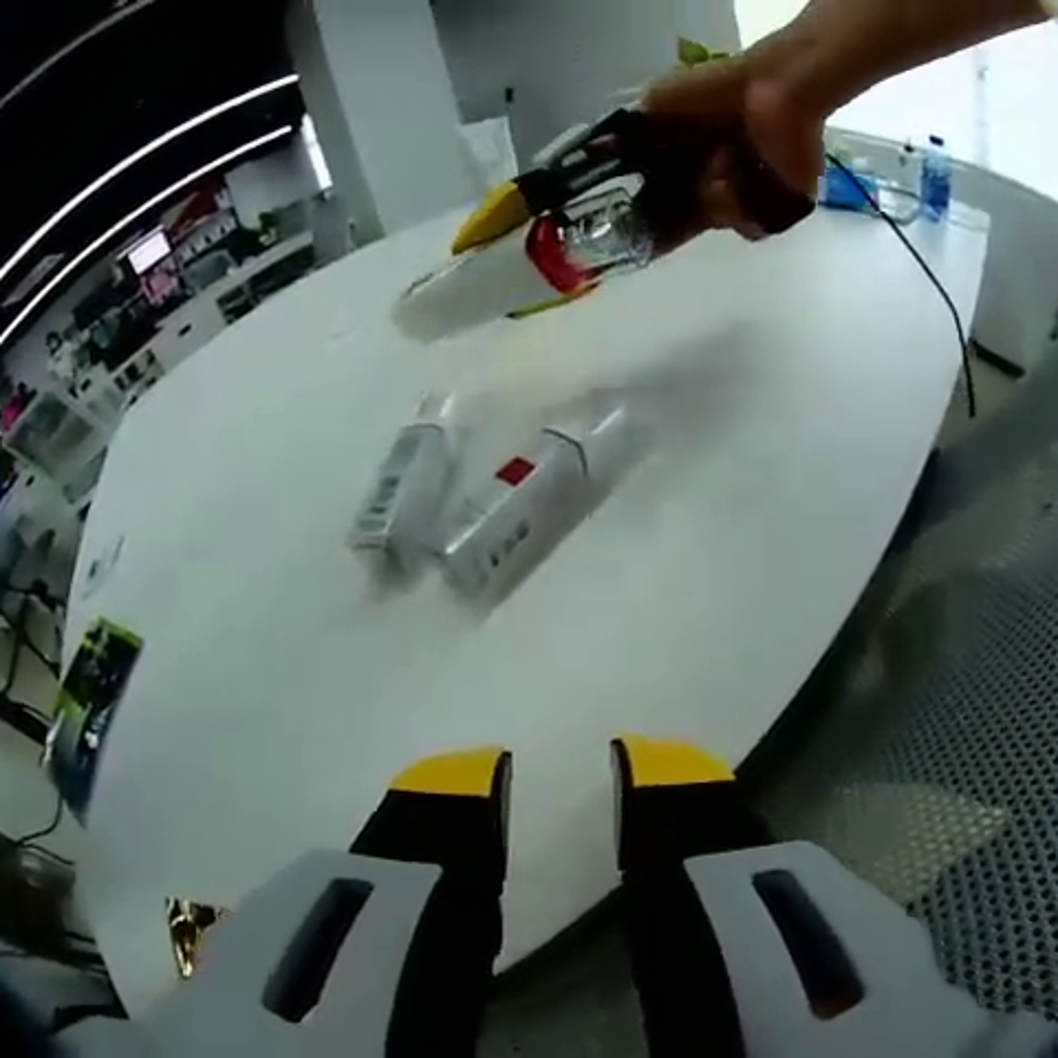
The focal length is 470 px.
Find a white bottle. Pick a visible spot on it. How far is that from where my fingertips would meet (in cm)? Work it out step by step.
Where the fingertips would meet: at (552, 710), depth ≈ 12.4 cm
White bottle: at (541, 490), depth ≈ 20.5 cm
Ahead = object depth - fingertip depth = 20.5 - 12.4 = 8.1 cm
Right of the fingertips ≈ -0.7 cm
Down from the fingertips ≈ -6.8 cm
Straight-line distance = √(ahead² + right² + down²) = √(8.1² + (-0.7)² + (-6.8)²) = 10.6 cm
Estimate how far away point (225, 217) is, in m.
3.270
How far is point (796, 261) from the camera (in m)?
0.407
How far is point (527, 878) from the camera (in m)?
0.123
